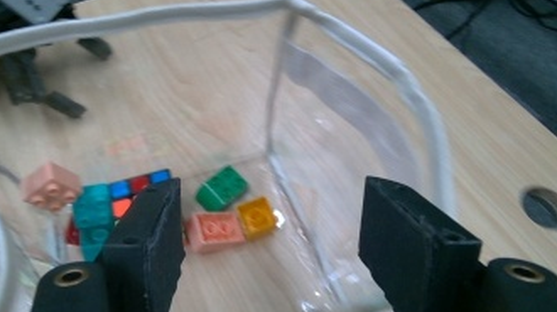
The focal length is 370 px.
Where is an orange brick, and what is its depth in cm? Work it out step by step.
Location: (259, 218)
Edge pixels: (251, 201), (264, 234)
Size in pixels = √((264 − 251)² + (234 − 201)²) = 35 px
Physical size ≈ 3.4 cm
Distance = focal length × physical size ÷ size in pixels = 370 × 3.4 ÷ 35 = 35.9 cm
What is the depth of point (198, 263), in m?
0.35
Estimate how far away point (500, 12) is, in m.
1.52
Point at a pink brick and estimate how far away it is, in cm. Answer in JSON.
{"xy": [215, 231], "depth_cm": 34.1}
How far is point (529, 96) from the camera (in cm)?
129.5
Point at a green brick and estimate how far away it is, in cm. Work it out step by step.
Location: (221, 186)
Edge pixels: (202, 206), (240, 175)
Size in pixels = √((240 − 202)² + (206 − 175)²) = 49 px
Physical size ≈ 4.9 cm
Distance = focal length × physical size ÷ size in pixels = 370 × 4.9 ÷ 49 = 37.0 cm
